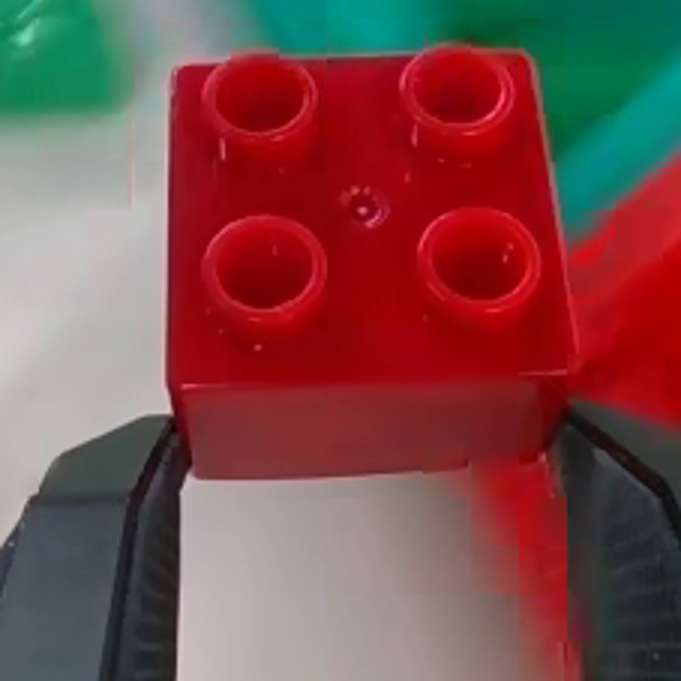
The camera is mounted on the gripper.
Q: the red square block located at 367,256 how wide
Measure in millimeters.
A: The red square block located at 367,256: about 32mm.
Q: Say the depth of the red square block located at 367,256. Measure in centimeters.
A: 9.6cm, roughly.
